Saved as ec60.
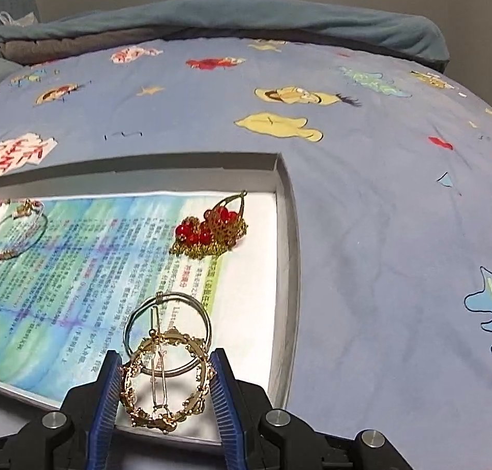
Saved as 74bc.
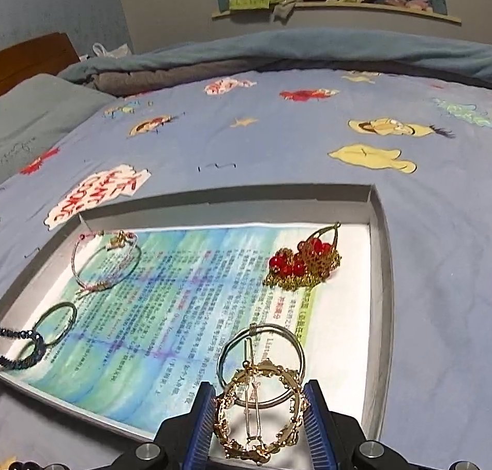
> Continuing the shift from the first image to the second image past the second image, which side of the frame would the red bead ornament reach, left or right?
right
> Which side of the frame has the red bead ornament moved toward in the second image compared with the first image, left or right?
right
